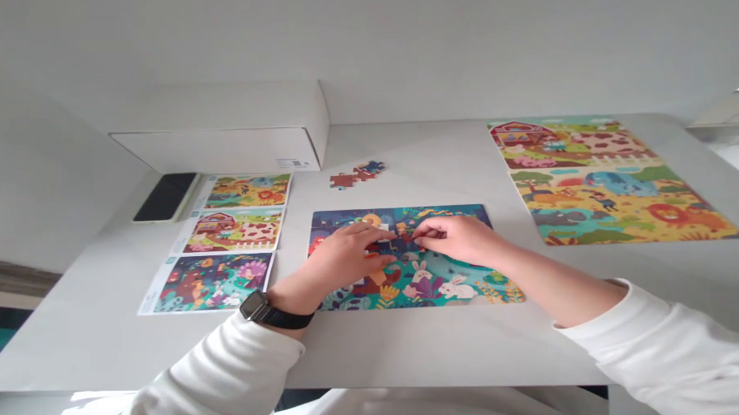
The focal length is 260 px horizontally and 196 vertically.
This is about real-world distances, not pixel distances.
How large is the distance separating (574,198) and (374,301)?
1.446ft

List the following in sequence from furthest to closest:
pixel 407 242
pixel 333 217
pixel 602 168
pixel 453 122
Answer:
pixel 453 122, pixel 602 168, pixel 333 217, pixel 407 242

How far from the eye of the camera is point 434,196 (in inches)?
19.48

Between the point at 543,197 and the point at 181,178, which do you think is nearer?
the point at 543,197

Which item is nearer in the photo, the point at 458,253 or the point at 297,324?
the point at 297,324

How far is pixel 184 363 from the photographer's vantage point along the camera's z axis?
0.789ft

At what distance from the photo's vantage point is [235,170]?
0.581m

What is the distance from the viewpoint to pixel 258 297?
0.914 feet

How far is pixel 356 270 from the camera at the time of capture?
1.033 feet

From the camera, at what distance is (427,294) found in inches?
13.52

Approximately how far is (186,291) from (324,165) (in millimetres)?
393

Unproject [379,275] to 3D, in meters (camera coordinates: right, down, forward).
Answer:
(0.015, 0.138, 0.373)

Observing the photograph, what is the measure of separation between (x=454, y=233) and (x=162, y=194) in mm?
575

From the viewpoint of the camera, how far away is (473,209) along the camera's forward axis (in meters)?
0.463

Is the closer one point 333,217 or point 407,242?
point 407,242

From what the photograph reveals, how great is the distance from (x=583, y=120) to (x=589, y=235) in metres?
0.452

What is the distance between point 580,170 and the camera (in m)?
0.522

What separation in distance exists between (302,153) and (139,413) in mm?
516

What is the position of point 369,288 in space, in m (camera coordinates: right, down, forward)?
(-0.001, 0.160, 0.357)

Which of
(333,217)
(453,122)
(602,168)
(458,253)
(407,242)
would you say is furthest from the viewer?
(453,122)

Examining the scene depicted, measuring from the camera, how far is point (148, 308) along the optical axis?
1.200 feet

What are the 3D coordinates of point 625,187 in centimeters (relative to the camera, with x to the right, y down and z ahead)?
(48.9, -4.8, 48.1)

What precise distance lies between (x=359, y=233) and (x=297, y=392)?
38.1cm
